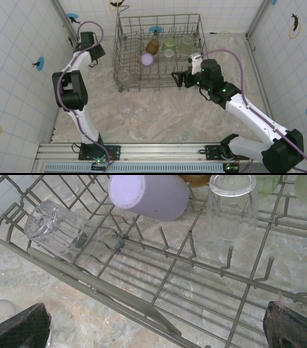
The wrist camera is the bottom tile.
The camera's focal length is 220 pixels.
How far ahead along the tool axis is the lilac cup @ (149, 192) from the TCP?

0.215 meters

